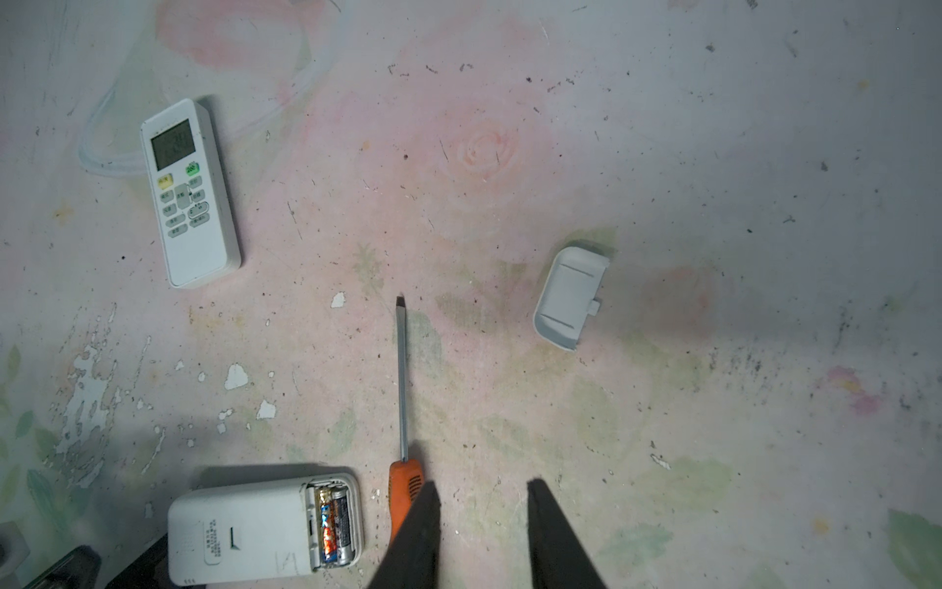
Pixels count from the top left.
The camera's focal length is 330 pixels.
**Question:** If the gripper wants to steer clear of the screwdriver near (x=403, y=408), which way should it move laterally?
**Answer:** right

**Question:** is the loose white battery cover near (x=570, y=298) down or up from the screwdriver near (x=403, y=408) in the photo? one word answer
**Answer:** up

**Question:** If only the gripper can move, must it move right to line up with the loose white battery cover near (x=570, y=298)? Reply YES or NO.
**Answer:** YES

